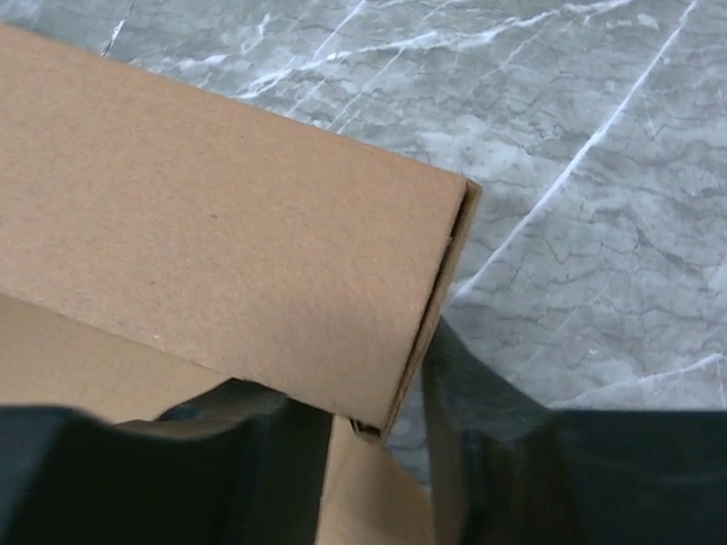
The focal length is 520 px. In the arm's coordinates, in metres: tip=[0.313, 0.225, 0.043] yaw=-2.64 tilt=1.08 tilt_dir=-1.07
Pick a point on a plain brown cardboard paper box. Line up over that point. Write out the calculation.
Plain brown cardboard paper box: at (175, 238)
Spot straight below the gripper: (378, 322)
Gap right in the picture: about -0.035 m
Gap up in the picture: about 0.010 m
Picture right, in the arm's axes = (cos(yaw), sin(yaw)) = (cos(-2.64), sin(-2.64)) = (-0.877, -0.481)
Picture up, in the arm's axes = (-sin(yaw), cos(yaw)) = (0.481, -0.877)
Move = gap right * picture right + gap up * picture up = -0.035 * (-0.877, -0.481) + 0.010 * (0.481, -0.877) = (0.036, 0.008) m
New position = tip + move = (0.313, 0.225) + (0.036, 0.008) = (0.349, 0.233) m
Distance to move = sqrt(0.036^2 + 0.008^2) = 0.037 m
Already lined up (within 0.02 m)? 0.037 >= 0.02, so no
